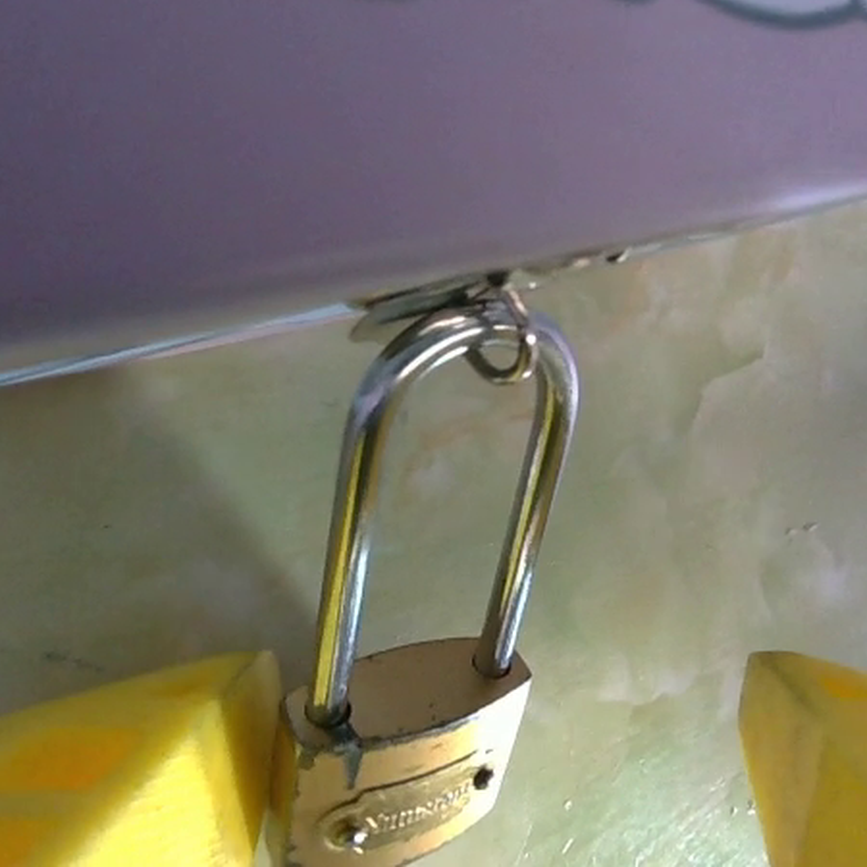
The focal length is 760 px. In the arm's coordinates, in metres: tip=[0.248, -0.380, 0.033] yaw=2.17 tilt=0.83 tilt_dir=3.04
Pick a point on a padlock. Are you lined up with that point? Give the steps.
Padlock: pixel (409, 742)
Where the gripper would land, going straight down: (509, 640)
Error right in the image ≈ -0.016 m
Error up in the image ≈ -0.008 m
Image right, in the arm's axes = (cos(yaw), sin(yaw)) = (cos(2.17), sin(2.17)) = (-0.564, 0.826)
Image up, in the arm's axes = (-sin(yaw), cos(yaw)) = (-0.826, -0.564)
Move = error right × image right + error up × image up = -0.016 × (-0.564, 0.826) + (-0.008) × (-0.826, -0.564) = (0.016, -0.009) m
Target = tip + move = (0.248, -0.380) + (0.016, -0.009) = (0.264, -0.389) m
Length of the move = √(0.016² + (-0.009)²) = 0.018 m
Lined up (within 0.02 m)? 0.018 < 0.02, so yes
